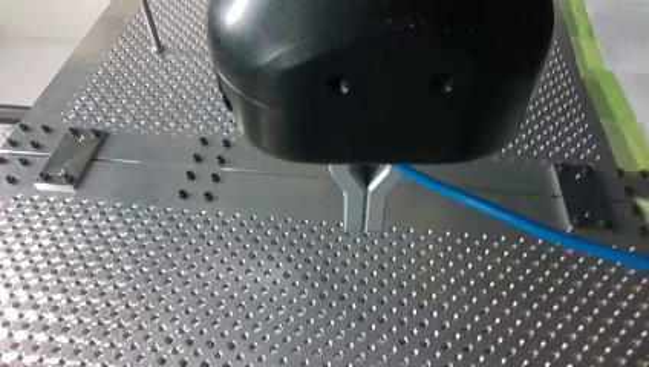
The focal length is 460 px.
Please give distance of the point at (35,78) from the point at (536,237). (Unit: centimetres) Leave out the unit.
185.9
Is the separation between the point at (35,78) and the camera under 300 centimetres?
Yep
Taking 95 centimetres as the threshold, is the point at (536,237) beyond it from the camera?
Nope
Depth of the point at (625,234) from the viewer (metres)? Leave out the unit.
0.522
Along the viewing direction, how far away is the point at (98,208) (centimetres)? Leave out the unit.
53.6
